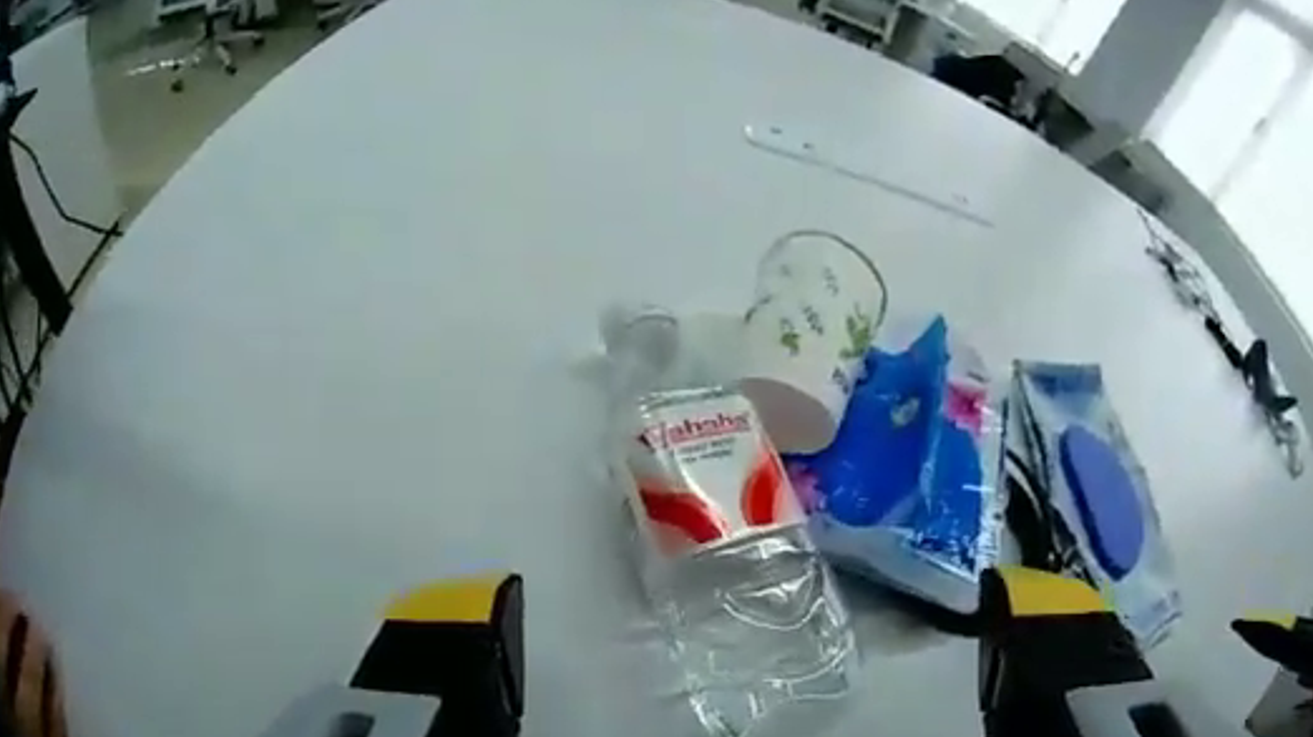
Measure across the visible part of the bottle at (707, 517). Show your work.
True span ≈ 5.1 cm
Endpoints: (638, 545), (790, 485)
Span in pixels = √((790 − 638)² + (545 − 485)²) = 163 px
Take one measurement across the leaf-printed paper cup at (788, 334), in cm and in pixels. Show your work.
True span ≈ 5.1 cm
Endpoints: (745, 317), (859, 363)
Span in pixels = √((859 − 745)² + (363 − 317)²) = 123 px
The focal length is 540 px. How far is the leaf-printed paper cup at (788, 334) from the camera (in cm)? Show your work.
Distance = focal length × true span ÷ span in pixels = 540 × 5.1 ÷ 123 = 22.4 cm
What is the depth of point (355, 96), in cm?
30.2
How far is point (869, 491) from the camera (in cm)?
20.2
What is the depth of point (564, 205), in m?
0.297
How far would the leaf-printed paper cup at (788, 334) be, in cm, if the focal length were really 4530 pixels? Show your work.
Distance = focal length × true span ÷ span in pixels = 4530 × 5.1 ÷ 123 = 187.8 cm
